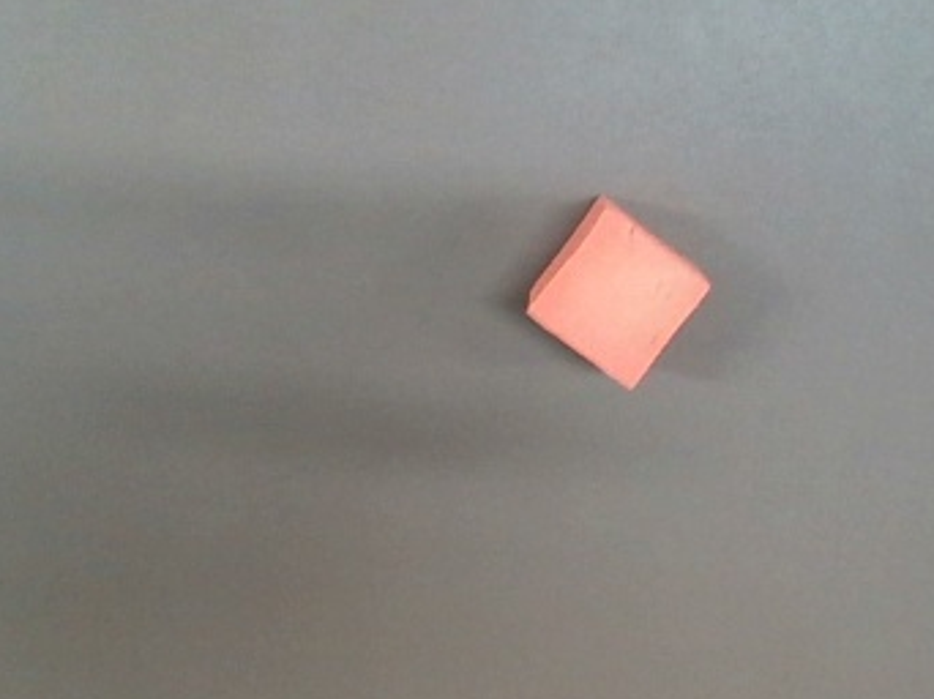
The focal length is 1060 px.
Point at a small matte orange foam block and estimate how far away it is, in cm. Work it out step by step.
Location: (618, 290)
Edges: (560, 251), (671, 335)
Span in the image = √((671 − 560)² + (335 − 251)²) = 139 px
Actual span ≈ 6.5 cm
Distance = focal length × actual span ÷ span in the image = 1060 × 6.5 ÷ 139 = 49.6 cm
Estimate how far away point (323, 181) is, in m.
0.522
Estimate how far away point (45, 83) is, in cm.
51.5
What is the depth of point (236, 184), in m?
0.525
